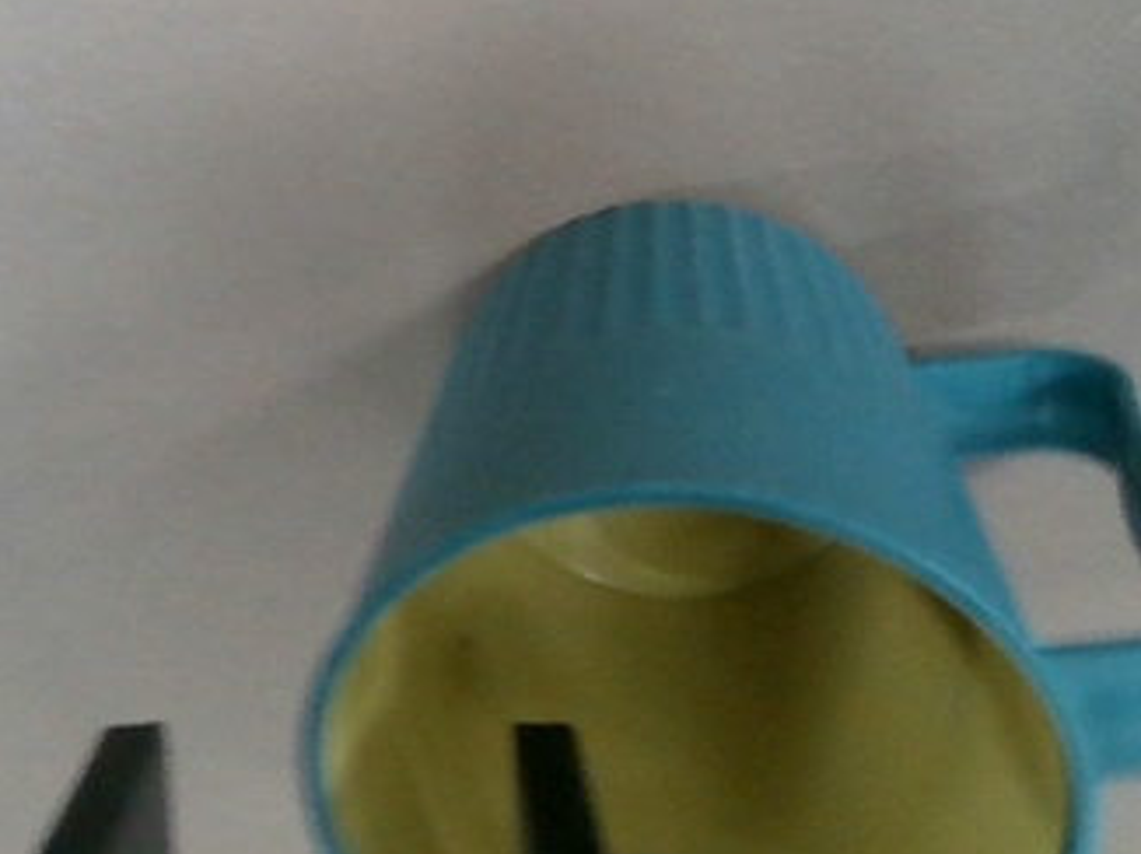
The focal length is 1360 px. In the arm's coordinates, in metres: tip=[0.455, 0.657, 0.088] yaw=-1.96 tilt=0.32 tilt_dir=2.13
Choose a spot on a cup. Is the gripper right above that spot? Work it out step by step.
Cup: at (684, 537)
Spot straight below the gripper: (348, 756)
Offset right in the picture ≈ 0.041 m
Offset up in the picture ≈ -0.008 m, ignoring height (the point only appears above the landing spot because of the viewpoint)
Picture right, in the arm's axes = (cos(yaw), sin(yaw)) = (cos(-1.96), sin(-1.96)) = (-0.379, -0.925)
Picture up, in the arm's axes = (-sin(yaw), cos(yaw)) = (0.925, -0.379)
Move = offset right × picture right + offset up × picture up = 0.041 × (-0.379, -0.925) + (-0.008) × (0.925, -0.379) = (-0.023, -0.035) m
New position = tip + move = (0.455, 0.657) + (-0.023, -0.035) = (0.432, 0.622) m
Length of the move = √((-0.023)² + (-0.035)²) = 0.042 m
Lined up (within 0.02 m)? 0.042 ≥ 0.02, so no
